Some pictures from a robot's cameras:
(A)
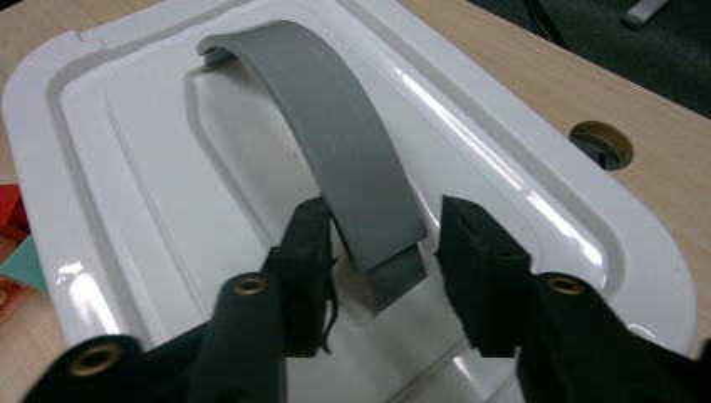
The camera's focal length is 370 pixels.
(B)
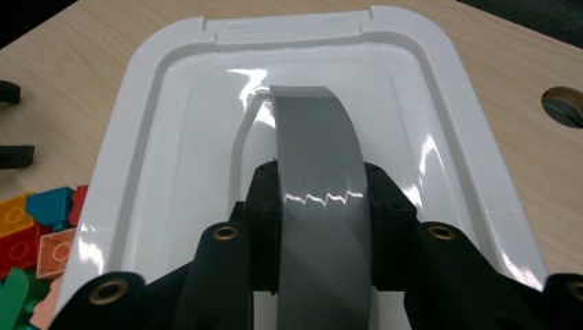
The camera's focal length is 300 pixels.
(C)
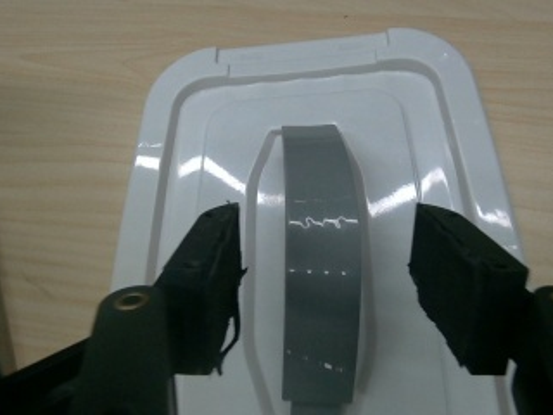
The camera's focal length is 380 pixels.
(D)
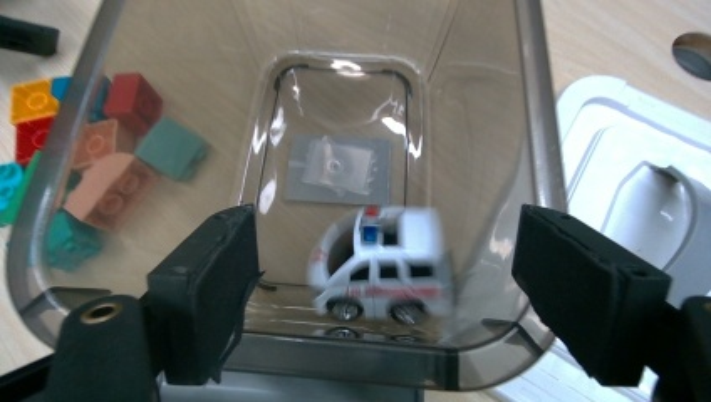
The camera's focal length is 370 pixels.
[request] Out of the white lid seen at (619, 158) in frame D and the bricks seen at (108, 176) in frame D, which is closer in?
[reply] the bricks
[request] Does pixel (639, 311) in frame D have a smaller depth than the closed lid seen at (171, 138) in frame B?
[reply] yes
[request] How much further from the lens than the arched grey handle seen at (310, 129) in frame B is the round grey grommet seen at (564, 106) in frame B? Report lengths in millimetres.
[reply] 191 mm
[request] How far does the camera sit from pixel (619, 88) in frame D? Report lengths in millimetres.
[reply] 269 mm
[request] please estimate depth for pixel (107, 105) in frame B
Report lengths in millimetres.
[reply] 310 mm
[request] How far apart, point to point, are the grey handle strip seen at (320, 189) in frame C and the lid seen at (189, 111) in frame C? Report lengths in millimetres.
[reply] 104 mm
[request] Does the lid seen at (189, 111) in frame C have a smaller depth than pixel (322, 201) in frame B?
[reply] no
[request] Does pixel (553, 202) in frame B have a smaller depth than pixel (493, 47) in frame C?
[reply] no
